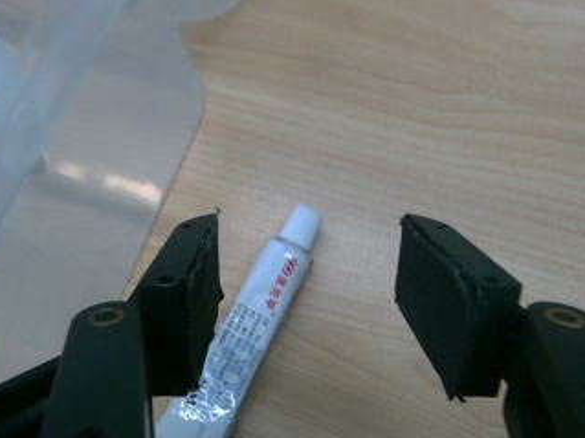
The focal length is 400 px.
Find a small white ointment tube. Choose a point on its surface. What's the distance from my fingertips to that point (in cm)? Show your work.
Where the fingertips would meet: pixel (307, 241), depth ≈ 11.2 cm
Small white ointment tube: pixel (200, 415), depth ≈ 14.8 cm
Ahead = object depth − fingertip depth = 14.8 − 11.2 = 3.6 cm
Right of the fingertips ≈ -3.7 cm
Down from the fingertips ≈ 6.7 cm
Straight-line distance = √(ahead² + right² + down²) = √(3.6² + (-3.7)² + 6.7²) = 8.5 cm
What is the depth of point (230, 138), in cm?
19.7
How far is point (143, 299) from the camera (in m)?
0.07
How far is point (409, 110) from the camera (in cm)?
19.4
